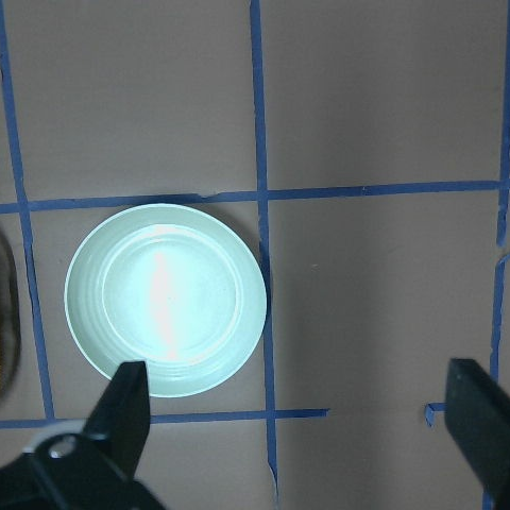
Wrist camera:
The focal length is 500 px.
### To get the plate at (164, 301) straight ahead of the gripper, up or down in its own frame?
down

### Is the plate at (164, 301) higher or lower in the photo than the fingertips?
higher

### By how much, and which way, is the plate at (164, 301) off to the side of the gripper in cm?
11.7 cm left

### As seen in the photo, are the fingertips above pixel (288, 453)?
yes

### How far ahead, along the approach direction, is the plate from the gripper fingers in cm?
around 33.6 cm

